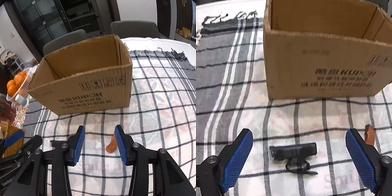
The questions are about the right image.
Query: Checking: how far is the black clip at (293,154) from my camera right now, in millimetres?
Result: 199mm
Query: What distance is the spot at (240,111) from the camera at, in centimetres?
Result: 24.7cm
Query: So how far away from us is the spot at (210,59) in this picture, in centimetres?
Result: 29.6cm
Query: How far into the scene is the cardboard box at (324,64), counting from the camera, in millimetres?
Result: 181mm
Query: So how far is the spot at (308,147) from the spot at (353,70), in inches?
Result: 5.1in
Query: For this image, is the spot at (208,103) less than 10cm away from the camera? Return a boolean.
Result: false
